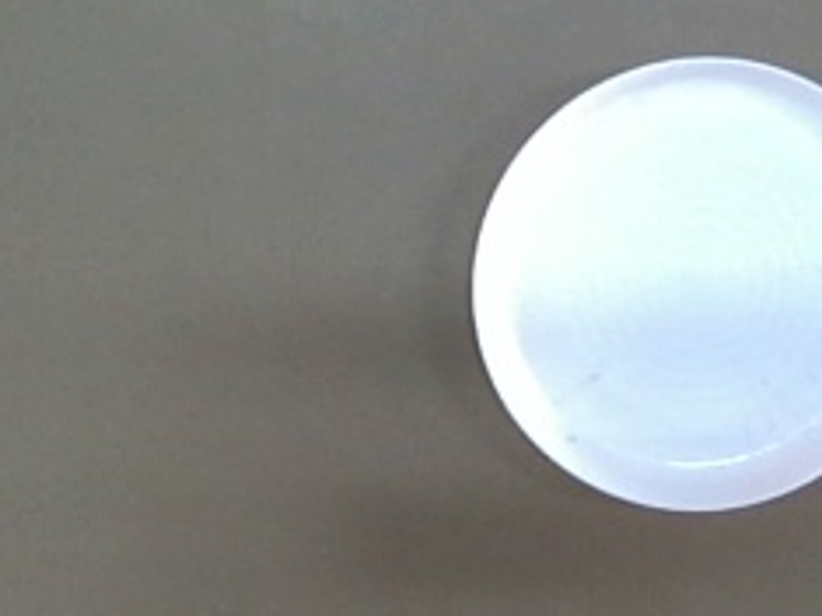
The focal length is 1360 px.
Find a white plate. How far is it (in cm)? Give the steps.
Location: (704, 257)
Edge pixels: (701, 61), (701, 509)
Size in pixels = 509 - 61 = 448 px
True size ~ 18.3 cm
Depth = focal length * true size / size in pixels = 1360 * 18.3 / 448 = 55.6 cm
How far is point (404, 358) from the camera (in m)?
0.567
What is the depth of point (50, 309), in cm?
56.1
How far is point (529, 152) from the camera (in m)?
0.534
